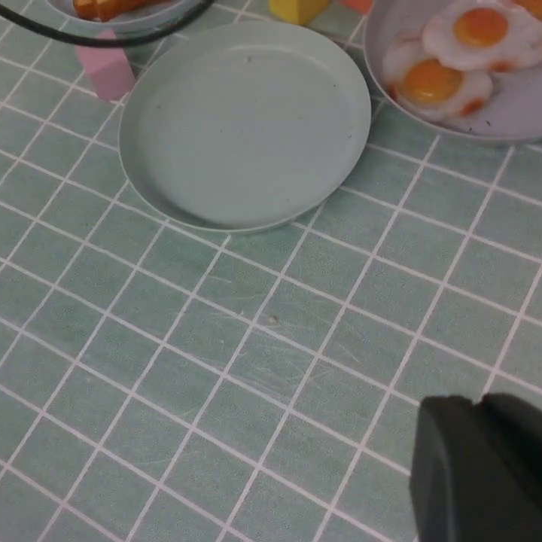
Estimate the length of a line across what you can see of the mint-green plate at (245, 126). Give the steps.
True size ≈ 19.7 cm
Edges: (119, 152), (370, 102)
Apparent size = √((370 - 119)² + (152 - 102)²) = 256 px
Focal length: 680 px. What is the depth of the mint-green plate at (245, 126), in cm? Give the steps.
Depth = focal length × true size / apparent size = 680 × 19.7 / 256 = 52.3 cm
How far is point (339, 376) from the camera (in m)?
0.441
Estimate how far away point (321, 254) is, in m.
0.482
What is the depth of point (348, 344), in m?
0.449
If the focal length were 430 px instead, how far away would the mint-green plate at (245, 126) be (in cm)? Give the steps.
Depth = focal length × true size / apparent size = 430 × 19.7 / 256 = 33.1 cm
